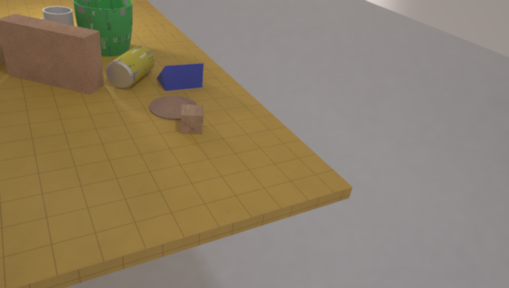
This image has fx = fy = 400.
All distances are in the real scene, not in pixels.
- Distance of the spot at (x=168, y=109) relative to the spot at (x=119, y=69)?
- roughly 15 centimetres
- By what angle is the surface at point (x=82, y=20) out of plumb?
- roughly 3 deg
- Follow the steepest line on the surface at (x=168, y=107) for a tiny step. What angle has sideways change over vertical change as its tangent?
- roughly 90 deg
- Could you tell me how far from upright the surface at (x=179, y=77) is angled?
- roughly 0 deg
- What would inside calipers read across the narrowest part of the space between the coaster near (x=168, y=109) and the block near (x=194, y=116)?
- roughly 1 centimetre
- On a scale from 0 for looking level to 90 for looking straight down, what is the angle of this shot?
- roughly 32 deg
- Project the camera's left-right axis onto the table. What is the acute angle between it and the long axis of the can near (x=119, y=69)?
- roughly 77 deg
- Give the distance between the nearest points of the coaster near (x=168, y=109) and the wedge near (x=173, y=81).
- roughly 3 centimetres
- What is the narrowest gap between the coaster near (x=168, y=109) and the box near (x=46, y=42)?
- roughly 13 centimetres
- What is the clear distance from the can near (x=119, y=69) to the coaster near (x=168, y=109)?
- roughly 7 centimetres
